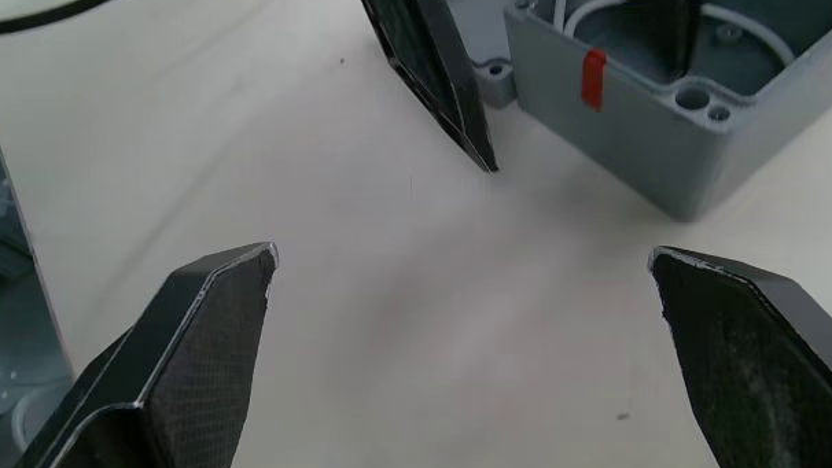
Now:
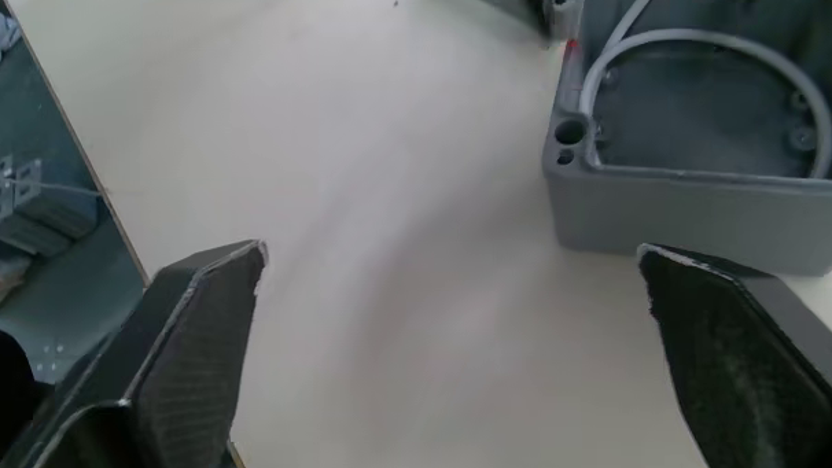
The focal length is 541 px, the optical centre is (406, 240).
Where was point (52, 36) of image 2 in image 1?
[0, 69]
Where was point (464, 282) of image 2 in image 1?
[373, 359]
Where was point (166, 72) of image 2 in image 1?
[108, 115]
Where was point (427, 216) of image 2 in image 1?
[344, 285]
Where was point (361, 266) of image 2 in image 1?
[273, 336]
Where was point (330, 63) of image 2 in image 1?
[268, 118]
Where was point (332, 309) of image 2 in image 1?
hidden
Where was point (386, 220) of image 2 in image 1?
[303, 287]
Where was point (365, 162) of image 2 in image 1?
[290, 224]
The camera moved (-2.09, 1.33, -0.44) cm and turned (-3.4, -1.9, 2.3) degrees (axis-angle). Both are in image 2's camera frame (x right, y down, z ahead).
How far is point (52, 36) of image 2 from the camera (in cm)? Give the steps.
Match in image 1: (0, 69)
Lens distortion: small
Without the rotation = (0, 69) rotated by (3.4, 1.9, -2.3) degrees = (13, 54)
Shift in x = 13 - 52 = -39 px
Pixels from centre = 13 - 406 = -393 px
Depth = (focal length × move right - pixels from centre × move ahead) / shift = (541 × (-2.09) - (-393) × (-0.44)) / (-39) = (-1130.69 - 172.92) / (-39) = -1303.61 / (-39) = 33.4 cm
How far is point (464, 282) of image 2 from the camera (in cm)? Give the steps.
Match in image 1: (373, 359)
Lens distortion: small
Without the rotation = (373, 359) rotated by (3.4, 1.9, -2.3) degrees = (395, 326)
Shift in x = 395 - 464 = -69 px
Pixels from centre = 395 - 406 = -11 px
Depth = (focal length × move right - pixels from centre × move ahead) / shift = (541 × (-2.09) - (-11) × (-0.44)) / (-69) = (-1130.69 - 4.84) / (-69) = -1135.53 / (-69) = 16.5 cm
